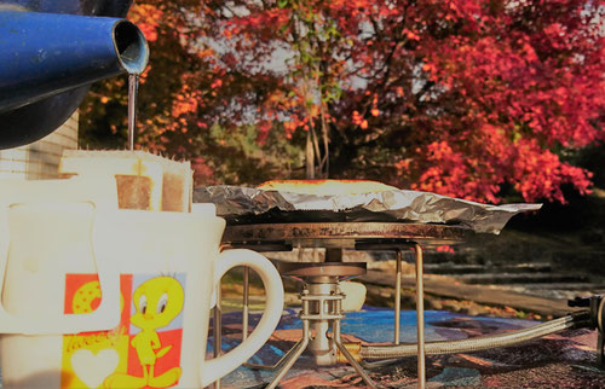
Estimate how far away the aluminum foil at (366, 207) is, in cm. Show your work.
Endpoints: (193, 194), (539, 209)
Actual size ≈ 27.8 cm
Size in pixels = √((539 - 193)² + (209 - 194)²) = 346 px
Focal length ≈ 620 px
Depth = focal length × actual size / size in pixels = 620 × 27.8 / 346 = 49.8 cm
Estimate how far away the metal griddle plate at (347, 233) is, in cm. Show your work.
Endpoints: (223, 233), (470, 233)
Actual size ≈ 19.1 cm
Size in pixels = 470 - 223 = 247 px
Depth = focal length × actual size / size in pixels = 620 × 19.1 / 247 = 47.9 cm
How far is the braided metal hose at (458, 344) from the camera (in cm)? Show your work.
Endpoints: (360, 356), (571, 326)
Actual size ≈ 28.1 cm
Size in pixels = √((571 - 360)² + (356 - 326)²) = 213 px
Depth = focal length × actual size / size in pixels = 620 × 28.1 / 213 = 81.8 cm
